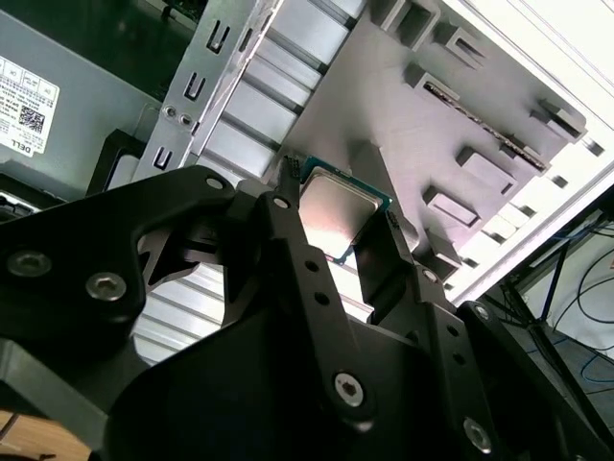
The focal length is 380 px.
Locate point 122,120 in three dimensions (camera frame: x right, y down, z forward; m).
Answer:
(-0.086, -0.051, 0.176)

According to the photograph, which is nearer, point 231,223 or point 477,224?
point 231,223

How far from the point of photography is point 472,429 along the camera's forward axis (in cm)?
6.8

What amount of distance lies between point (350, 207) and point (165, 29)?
23.7cm

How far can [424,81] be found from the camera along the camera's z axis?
0.944ft

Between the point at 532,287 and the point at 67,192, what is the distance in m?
1.510

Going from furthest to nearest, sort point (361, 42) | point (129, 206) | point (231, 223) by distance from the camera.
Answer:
point (361, 42)
point (231, 223)
point (129, 206)

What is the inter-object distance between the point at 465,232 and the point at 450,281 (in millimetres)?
74

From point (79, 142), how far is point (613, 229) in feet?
4.927

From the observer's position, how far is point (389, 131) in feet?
1.096

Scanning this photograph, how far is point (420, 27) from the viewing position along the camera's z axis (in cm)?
26.1

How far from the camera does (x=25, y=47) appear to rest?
0.525ft

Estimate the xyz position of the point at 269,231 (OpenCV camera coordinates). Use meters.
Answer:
(-0.010, 0.001, 0.097)

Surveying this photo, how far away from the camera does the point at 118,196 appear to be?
0.291 feet

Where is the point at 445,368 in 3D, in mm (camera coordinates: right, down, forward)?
(29, 29, 79)

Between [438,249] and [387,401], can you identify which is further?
[438,249]

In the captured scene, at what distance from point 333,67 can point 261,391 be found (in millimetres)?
290

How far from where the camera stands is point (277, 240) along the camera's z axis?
94 mm

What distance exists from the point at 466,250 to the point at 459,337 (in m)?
0.351

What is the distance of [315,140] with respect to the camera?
1.118 feet

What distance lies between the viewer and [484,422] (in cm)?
7.1

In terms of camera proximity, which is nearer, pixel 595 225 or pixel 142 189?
pixel 142 189

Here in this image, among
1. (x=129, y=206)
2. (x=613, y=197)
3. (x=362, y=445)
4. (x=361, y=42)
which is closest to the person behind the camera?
(x=362, y=445)
